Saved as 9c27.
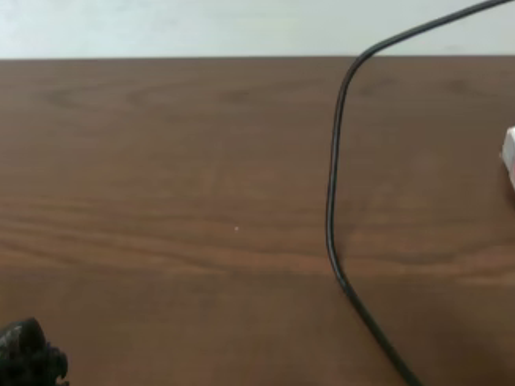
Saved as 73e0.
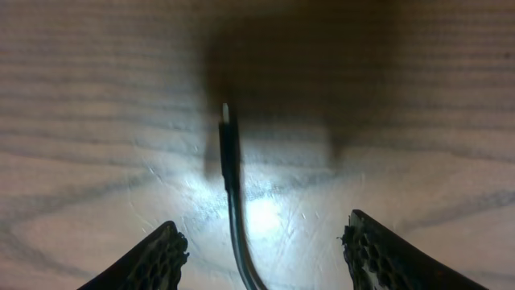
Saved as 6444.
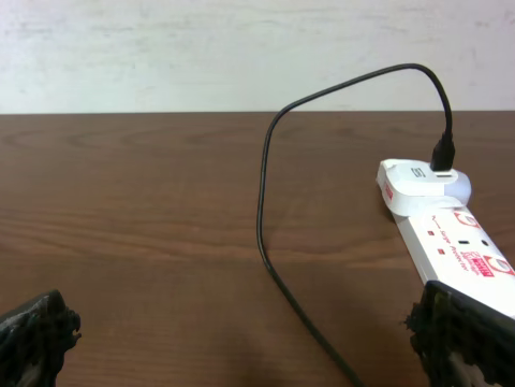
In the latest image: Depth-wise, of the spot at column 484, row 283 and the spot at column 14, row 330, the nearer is the spot at column 14, row 330.
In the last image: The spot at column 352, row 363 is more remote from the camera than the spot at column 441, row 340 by 0.161 m.
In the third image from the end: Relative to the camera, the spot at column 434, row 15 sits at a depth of 0.547 m.
